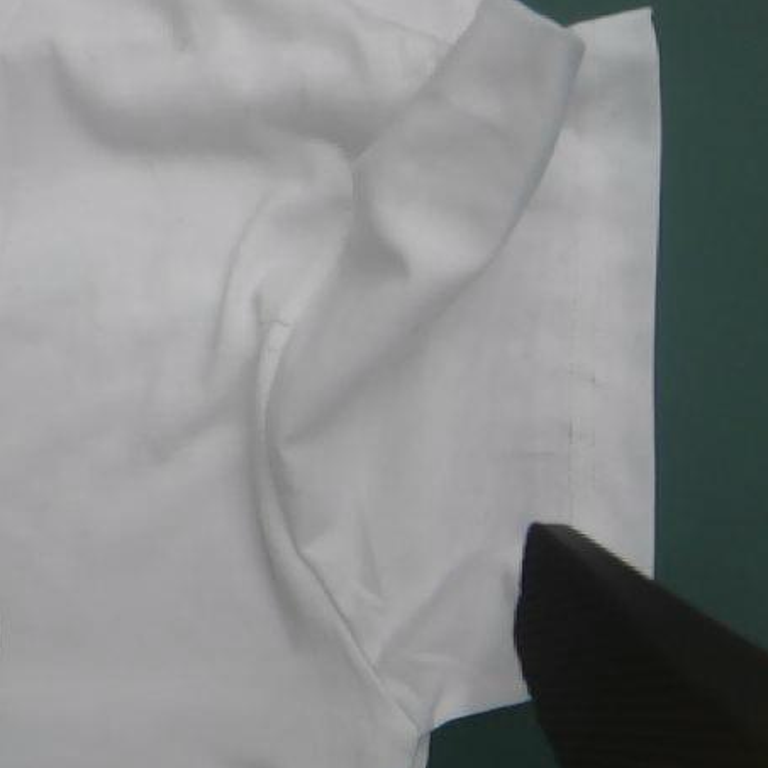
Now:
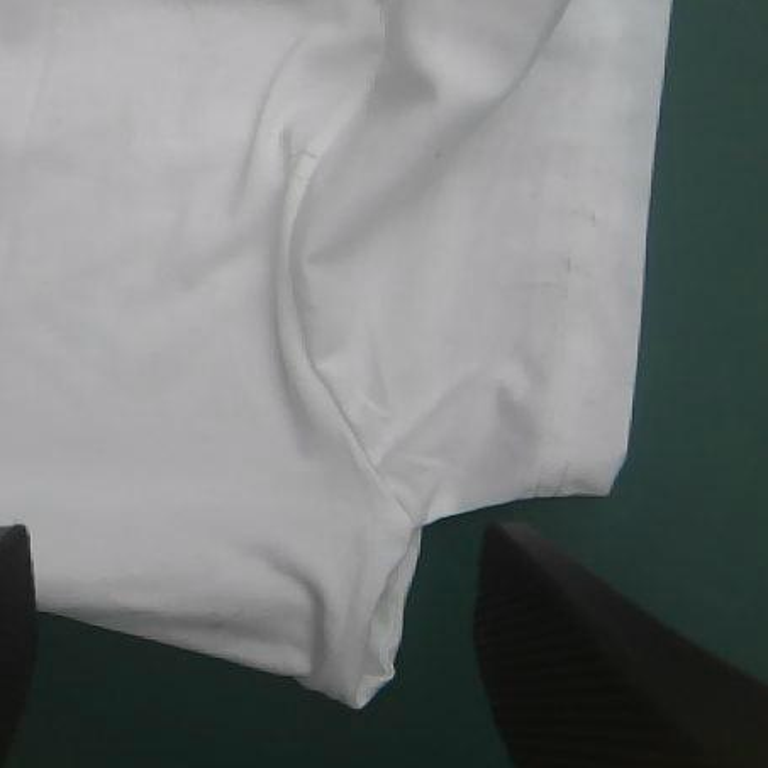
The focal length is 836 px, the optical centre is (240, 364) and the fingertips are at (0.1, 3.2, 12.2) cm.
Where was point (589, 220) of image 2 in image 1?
[589, 383]
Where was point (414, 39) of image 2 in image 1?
[382, 210]
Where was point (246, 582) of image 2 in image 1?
out of view
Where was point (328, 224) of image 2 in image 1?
[304, 401]
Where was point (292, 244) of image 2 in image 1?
[268, 420]
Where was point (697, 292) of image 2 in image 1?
[716, 460]
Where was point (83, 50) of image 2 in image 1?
[43, 213]
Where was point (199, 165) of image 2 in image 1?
[168, 331]
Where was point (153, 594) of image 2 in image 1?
out of view
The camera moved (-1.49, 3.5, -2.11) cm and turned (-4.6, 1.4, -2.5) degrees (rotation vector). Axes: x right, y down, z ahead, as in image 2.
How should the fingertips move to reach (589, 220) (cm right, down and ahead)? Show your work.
Same point in image 1: (589, 383)
Lens distortion: small
With the camera's turn undone = (589, 383) rotated by (4.6, -1.4, 2.5) degrees = (566, 331)
Shift in y = 331 - 220 = 111 px
Pixels from centre = 331 - 364 = -33 px
Depth = (focal length * move down - pixels from centre * move ahead) / shift = (836 * 3.5 - (-33) * (-2.11)) / 111 = (2926 - 69.63) / 111 = 2856.37 / 111 = 25.7 cm
Right of the camera = (x - centre x) * depth / focal length = (589 - 240) * 25.7 / 836 = 10.7 cm
Down from the camera = (y - centre y) * depth / focal length = (220 - 364) * 25.7 / 836 = -4.4 cm
From the fingertips = (right, down, depth) - fingertips = (10.7, -4.4, 25.7) - (0.1, 3.2, 12.2) = (10.6, -7.6, 13.5) cm
Between the fingers? no
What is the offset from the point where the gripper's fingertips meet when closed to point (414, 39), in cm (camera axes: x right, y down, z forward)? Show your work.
Same point in image 1: (382, 210)
Lens distortion: small
With the camera's turn undone = (382, 210) rotated by (4.6, -1.4, 2.5) degrees = (372, 146)
Shift in y = 146 - 39 = 107 px
Pixels from centre = 146 - 364 = -218 px
Depth = (focal length * move down - pixels from centre * move ahead) / shift = (836 * 3.5 - (-218) * (-2.11)) / 107 = (2926 - 459.98) / 107 = 2466.02 / 107 = 23.0 cm
Right of the camera = (x - centre x) * depth / focal length = (414 - 240) * 23.0 / 836 = 4.8 cm
Down from the camera = (y - centre y) * depth / focal length = (39 - 364) * 23.0 / 836 = -8.9 cm
From the fingertips = (right, down, depth) - fingertips = (4.8, -8.9, 23.0) - (0.1, 3.2, 12.2) = (4.7, -12.1, 10.8) cm
Between the fingers? no
